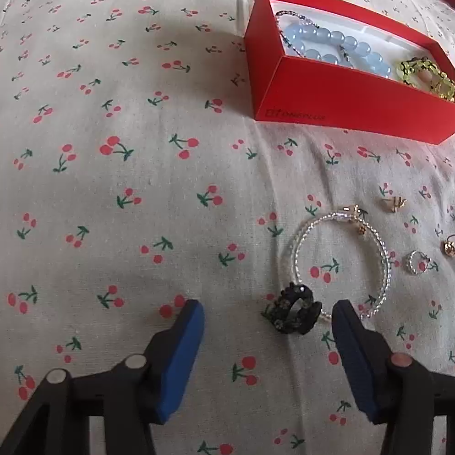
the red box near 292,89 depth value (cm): 14.3
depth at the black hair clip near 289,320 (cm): 12.0
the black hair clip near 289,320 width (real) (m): 0.022
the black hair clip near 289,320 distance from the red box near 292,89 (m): 0.122
